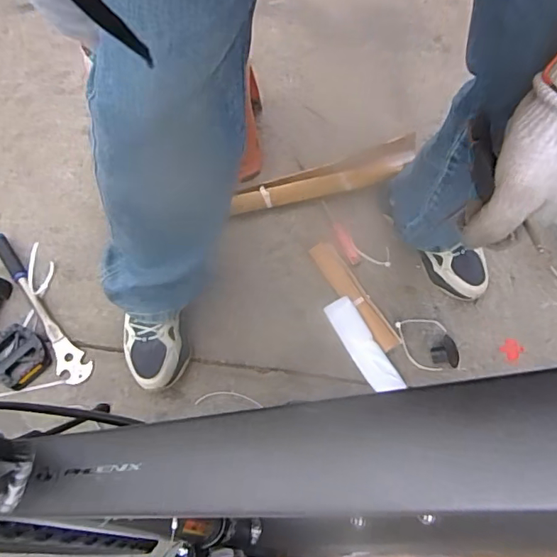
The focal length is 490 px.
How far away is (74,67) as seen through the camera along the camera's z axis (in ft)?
3.997

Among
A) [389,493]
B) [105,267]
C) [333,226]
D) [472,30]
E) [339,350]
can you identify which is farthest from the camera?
[333,226]

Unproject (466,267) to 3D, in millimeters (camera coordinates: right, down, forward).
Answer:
(345, -20, 904)

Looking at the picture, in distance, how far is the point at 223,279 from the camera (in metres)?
0.978

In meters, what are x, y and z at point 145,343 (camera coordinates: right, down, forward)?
(-0.226, 0.112, 0.840)

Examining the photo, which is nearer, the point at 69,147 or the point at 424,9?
the point at 69,147

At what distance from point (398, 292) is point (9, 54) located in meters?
1.106

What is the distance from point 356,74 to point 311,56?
0.114 metres

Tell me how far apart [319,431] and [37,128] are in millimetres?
1204

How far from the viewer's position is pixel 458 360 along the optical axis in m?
0.881

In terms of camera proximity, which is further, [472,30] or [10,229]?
[10,229]

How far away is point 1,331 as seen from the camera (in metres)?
0.918

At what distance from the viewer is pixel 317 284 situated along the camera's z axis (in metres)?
0.953

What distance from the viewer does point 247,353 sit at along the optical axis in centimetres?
91.3

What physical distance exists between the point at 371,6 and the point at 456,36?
24.6 cm

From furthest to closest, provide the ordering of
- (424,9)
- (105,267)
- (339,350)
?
(424,9)
(339,350)
(105,267)

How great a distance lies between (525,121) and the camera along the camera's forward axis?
1.289 ft

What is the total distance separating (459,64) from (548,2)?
0.747 meters

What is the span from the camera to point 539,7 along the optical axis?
46.6 centimetres

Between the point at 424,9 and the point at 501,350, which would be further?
the point at 424,9

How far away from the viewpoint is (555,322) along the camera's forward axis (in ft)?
3.054

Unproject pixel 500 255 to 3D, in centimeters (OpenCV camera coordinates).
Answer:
(44.6, -4.6, 99.0)

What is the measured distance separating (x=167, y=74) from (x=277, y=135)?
2.169 feet
